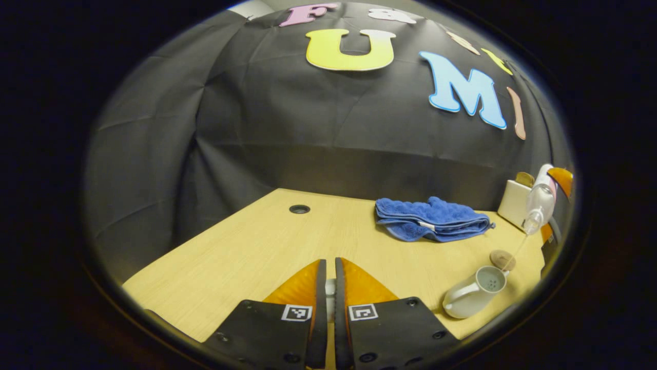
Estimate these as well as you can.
depth excess of the point at column 275, row 225 over the point at column 348, row 251 ... 6.1 centimetres.
the point at column 322, row 142–the light wooden table at column 246, row 246 distance ... 38.5 centimetres.
closest between the light wooden table at column 246, row 246 and the point at column 410, row 92 ... The light wooden table at column 246, row 246.
line length the point at column 275, row 225 to the point at column 410, row 92 ... 56.6 centimetres.
